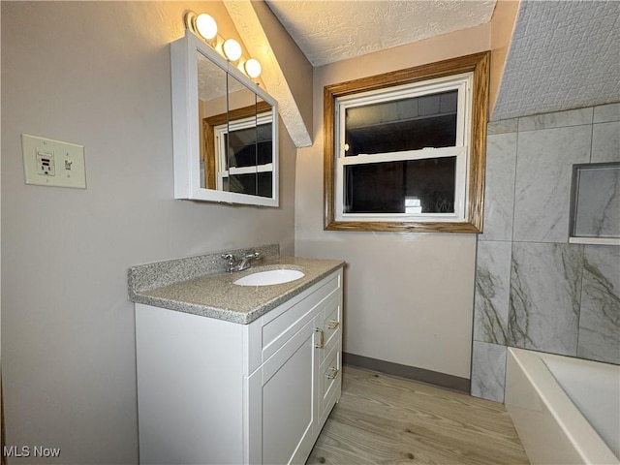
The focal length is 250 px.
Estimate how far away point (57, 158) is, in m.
0.72
